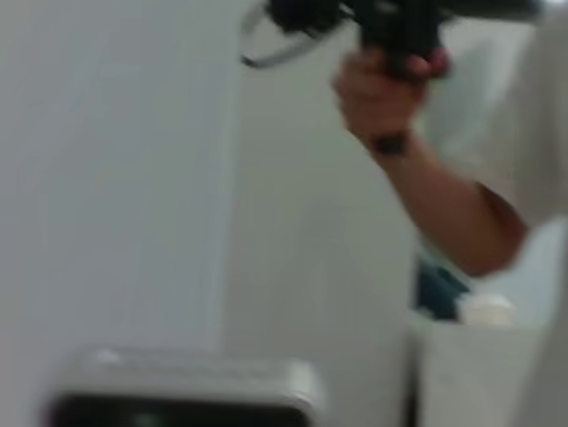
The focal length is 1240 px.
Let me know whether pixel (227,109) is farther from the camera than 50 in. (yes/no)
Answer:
No.
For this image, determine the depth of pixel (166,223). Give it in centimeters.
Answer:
81.3 cm.
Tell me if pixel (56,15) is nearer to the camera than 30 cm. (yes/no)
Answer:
No.
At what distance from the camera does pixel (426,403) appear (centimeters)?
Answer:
190.4 cm.
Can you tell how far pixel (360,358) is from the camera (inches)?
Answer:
79.4 in.
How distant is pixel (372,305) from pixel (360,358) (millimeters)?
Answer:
88 mm.
